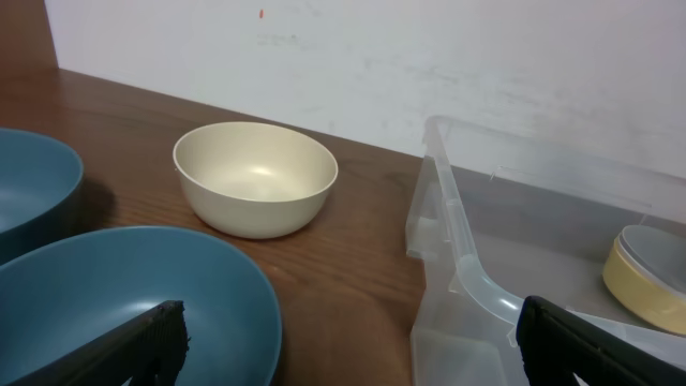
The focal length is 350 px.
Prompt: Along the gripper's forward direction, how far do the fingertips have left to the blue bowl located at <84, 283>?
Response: 11.7 centimeters

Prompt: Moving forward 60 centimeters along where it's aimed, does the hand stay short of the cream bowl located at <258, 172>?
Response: No

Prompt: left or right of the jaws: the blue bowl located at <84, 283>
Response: Left

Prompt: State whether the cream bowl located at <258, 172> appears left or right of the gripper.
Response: Left

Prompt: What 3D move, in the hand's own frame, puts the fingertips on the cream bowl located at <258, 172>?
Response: 10.9 centimeters to the left, 9.6 centimeters down, 33.5 centimeters forward

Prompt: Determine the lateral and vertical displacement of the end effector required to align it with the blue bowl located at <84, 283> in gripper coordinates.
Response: 18.2 centimeters to the left, 9.0 centimeters down

